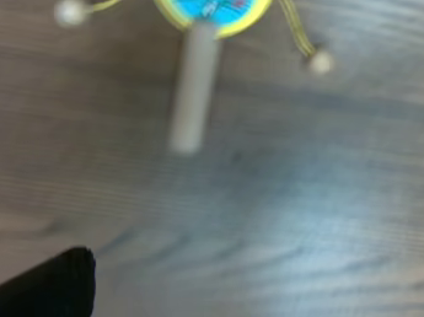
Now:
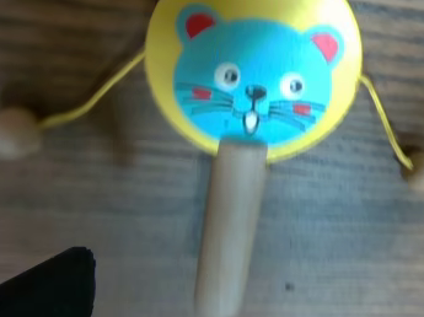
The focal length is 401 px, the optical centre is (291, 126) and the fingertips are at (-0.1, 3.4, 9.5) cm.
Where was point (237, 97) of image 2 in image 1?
out of view
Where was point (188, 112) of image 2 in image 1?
[174, 0]
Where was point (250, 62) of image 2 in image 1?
out of view
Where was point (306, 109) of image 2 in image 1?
[242, 3]
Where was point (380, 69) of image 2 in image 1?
out of view
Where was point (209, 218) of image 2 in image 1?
[181, 72]
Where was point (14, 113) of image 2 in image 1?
out of view
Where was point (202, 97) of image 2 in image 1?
out of view
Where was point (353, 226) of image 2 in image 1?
[279, 106]
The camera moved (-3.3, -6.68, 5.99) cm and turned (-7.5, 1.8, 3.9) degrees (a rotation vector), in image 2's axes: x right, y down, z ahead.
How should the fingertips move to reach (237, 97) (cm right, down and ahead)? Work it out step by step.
Same point in image 1: out of view, so can't triangulate
Depth by eye ≈ 9.4 cm
Right of the camera = (x - centre x) × depth / focal length = (237 - 291) × 9.4 / 401 = -1.3 cm
Down from the camera = (y - centre y) × depth / focal length = (97 - 126) × 9.4 / 401 = -0.7 cm
Offset = (right, down, depth) - fingertips = (-1.3, -0.7, 9.4) - (-0.1, 3.4, 9.5) = (-1.2, -4.1, -0.1) cm
Would closing now pinch that exact spot? no
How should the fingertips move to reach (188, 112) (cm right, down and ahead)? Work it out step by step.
Same point in image 1: (174, 0)
Lens distortion: small
Without the rotation = (174, 0) rotated by (7.5, -1.8, -3.9) degrees = (143, -53)
Shift in y = -53 - 112 = -165 px
Pixels from centre = -53 - 126 = -179 px
Depth = (focal length × move down - pixels from centre × move ahead) / shift = (401 × (-6.68) - (-179) × 5.99) / (-165) = (-2678.68 - (-1072.21)) / (-165) = -1606.47 / (-165) = 9.7 cm
Right of the camera = (x - centre x) × depth / focal length = (188 - 291) × 9.7 / 401 = -2.5 cm
Down from the camera = (y - centre y) × depth / focal length = (112 - 126) × 9.7 / 401 = -0.3 cm
Offset = (right, down, depth) - fingertips = (-2.5, -0.3, 9.7) - (-0.1, 3.4, 9.5) = (-2.4, -3.7, 0.2) cm
Would closing now pinch that exact spot? no
